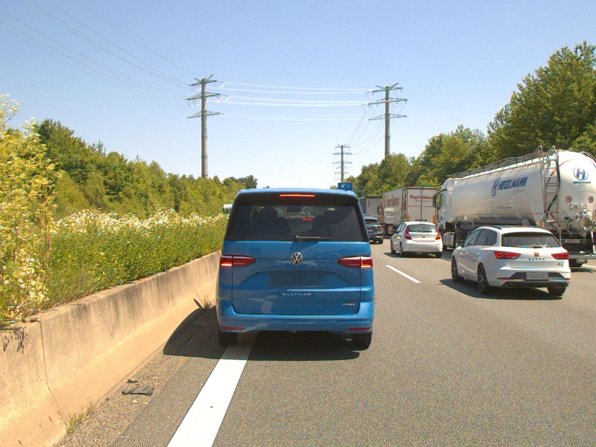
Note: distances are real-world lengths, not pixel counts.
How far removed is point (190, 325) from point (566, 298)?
7952 millimetres

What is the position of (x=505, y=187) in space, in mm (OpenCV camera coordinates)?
(7799, -1283, 23305)

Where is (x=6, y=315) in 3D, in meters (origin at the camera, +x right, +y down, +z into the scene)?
(-1.89, 0.57, 4.06)

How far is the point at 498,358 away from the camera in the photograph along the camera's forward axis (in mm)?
7070

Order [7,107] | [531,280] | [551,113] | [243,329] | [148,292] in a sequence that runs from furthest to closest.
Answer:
1. [551,113]
2. [531,280]
3. [148,292]
4. [243,329]
5. [7,107]

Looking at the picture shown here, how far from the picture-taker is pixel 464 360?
6.98m

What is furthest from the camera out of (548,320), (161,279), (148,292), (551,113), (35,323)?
(551,113)

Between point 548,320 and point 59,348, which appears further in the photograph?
point 548,320

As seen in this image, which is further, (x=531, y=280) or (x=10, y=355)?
(x=531, y=280)

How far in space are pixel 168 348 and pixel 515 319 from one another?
222 inches

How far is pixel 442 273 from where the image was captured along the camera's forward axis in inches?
720

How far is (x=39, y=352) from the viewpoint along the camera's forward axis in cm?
433

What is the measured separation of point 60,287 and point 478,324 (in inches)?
254

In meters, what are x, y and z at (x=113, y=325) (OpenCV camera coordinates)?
(-1.79, 0.94, 6.05)

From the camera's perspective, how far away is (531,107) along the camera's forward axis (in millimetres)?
57803

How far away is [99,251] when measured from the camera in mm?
6612

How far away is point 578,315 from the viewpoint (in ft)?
33.7

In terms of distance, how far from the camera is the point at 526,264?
40.8 ft

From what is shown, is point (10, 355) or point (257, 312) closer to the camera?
point (10, 355)

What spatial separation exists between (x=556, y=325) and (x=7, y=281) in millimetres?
7760

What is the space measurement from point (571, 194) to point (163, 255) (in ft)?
50.2

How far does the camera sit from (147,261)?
752 cm

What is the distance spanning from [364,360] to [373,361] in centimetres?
10
